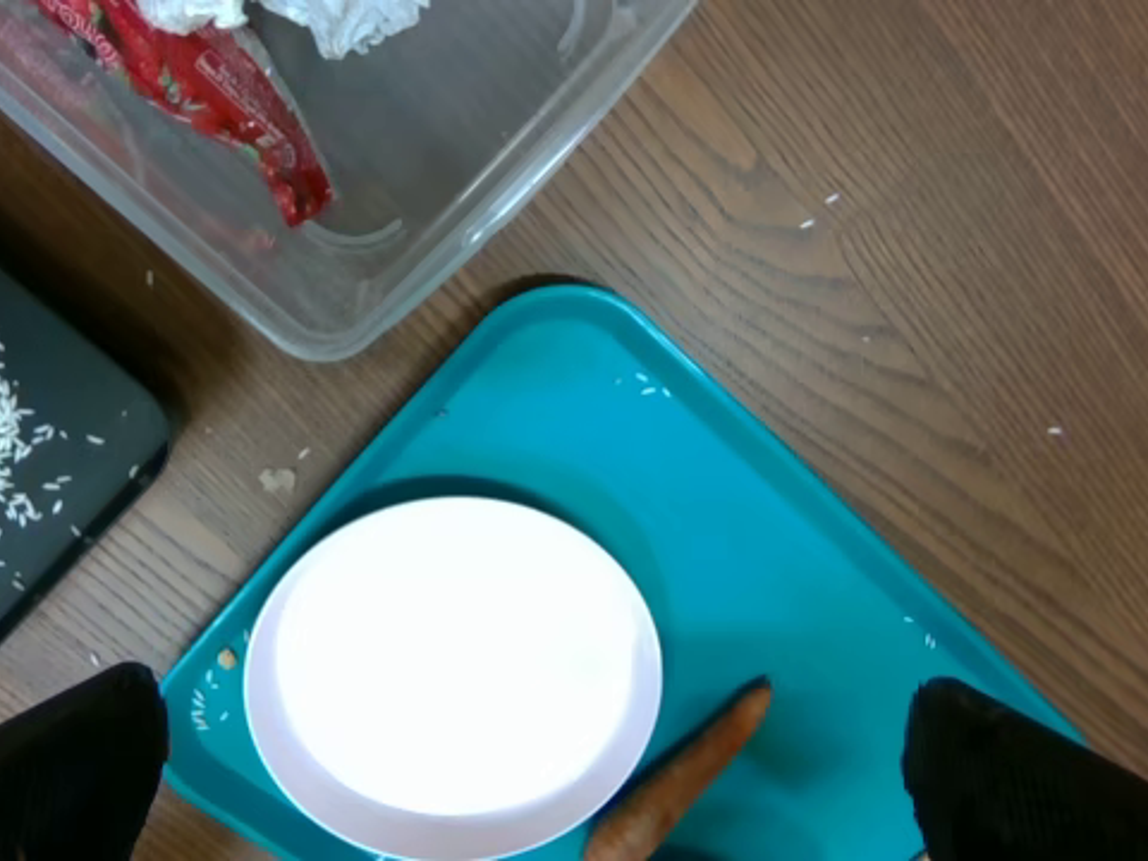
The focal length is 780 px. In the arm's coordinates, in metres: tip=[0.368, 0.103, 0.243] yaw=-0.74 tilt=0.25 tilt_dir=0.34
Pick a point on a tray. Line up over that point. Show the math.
Tray: pixel (570, 419)
Spot straight below the gripper: (468, 376)
Offset right in the picture ≈ 0.044 m
Offset up in the picture ≈ -0.019 m
Picture right, in the arm's axes = (cos(yaw), sin(yaw)) = (cos(-0.74), sin(-0.74)) = (0.738, -0.674)
Picture up, in the arm's axes = (-sin(yaw), cos(yaw)) = (0.674, 0.738)
Move = offset right * picture right + offset up * picture up = 0.044 * (0.738, -0.674) + (-0.019) * (0.674, 0.738) = (0.020, -0.044) m
New position = tip + move = (0.368, 0.103) + (0.020, -0.044) = (0.388, 0.059) m
Length of the move = sqrt(0.020^2 + (-0.044)^2) = 0.048 m
Lined up already (within 0.02 m)? 0.048 >= 0.02, so no
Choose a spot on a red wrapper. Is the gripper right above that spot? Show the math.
Red wrapper: pixel (197, 72)
Spot straight below the gripper: (468, 376)
Offset right in the picture ≈ -0.093 m
Offset up in the picture ≈ 0.112 m
Picture right, in the arm's axes = (cos(yaw), sin(yaw)) = (cos(-0.74), sin(-0.74)) = (0.738, -0.674)
Picture up, in the arm's axes = (-sin(yaw), cos(yaw)) = (0.674, 0.738)
Move = offset right * picture right + offset up * picture up = -0.093 * (0.738, -0.674) + 0.112 * (0.674, 0.738) = (0.007, 0.145) m
New position = tip + move = (0.368, 0.103) + (0.007, 0.145) = (0.375, 0.248) m
Length of the move = sqrt(0.007^2 + 0.145^2) = 0.145 m
Lined up (within 0.02 m)? 0.145 >= 0.02, so no
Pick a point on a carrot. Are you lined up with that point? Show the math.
Carrot: pixel (692, 773)
Spot straight below the gripper: (468, 376)
Offset right in the picture ≈ 0.106 m
Offset up in the picture ≈ -0.193 m
Picture right, in the arm's axes = (cos(yaw), sin(yaw)) = (cos(-0.74), sin(-0.74)) = (0.738, -0.674)
Picture up, in the arm's axes = (-sin(yaw), cos(yaw)) = (0.674, 0.738)
Move = offset right * picture right + offset up * picture up = 0.106 * (0.738, -0.674) + (-0.193) * (0.674, 0.738) = (-0.052, -0.214) m
New position = tip + move = (0.368, 0.103) + (-0.052, -0.214) = (0.316, -0.111) m
Length of the move = sqrt((-0.052)^2 + (-0.214)^2) = 0.220 m
Lined up (within 0.02 m)? 0.220 >= 0.02, so no
